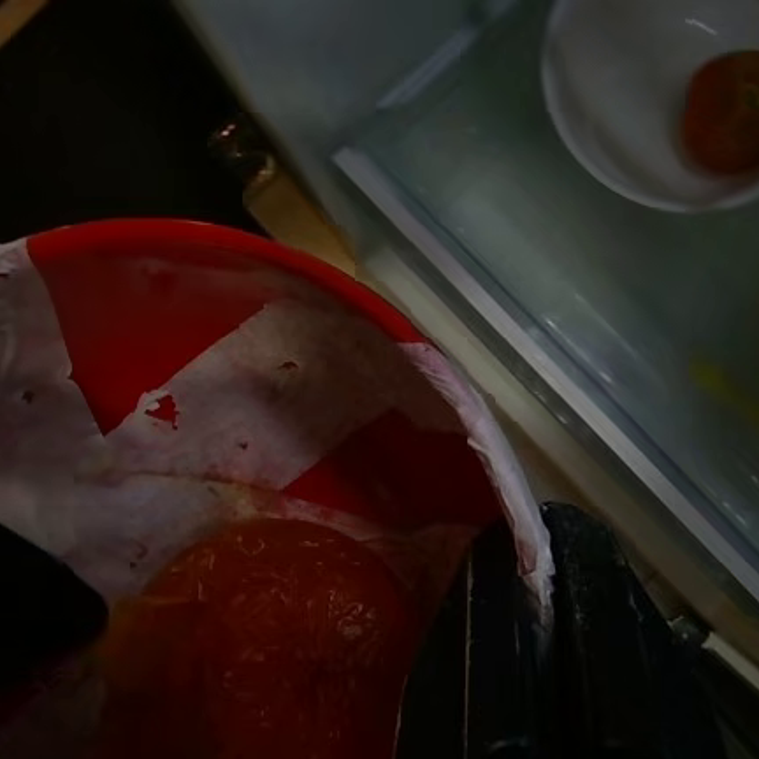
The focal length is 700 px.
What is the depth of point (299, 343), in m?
0.118
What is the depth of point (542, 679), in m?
0.073
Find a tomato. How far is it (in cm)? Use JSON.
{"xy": [742, 97], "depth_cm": 35.7}
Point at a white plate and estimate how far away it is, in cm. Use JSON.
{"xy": [621, 60], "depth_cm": 37.5}
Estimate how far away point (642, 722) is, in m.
0.065
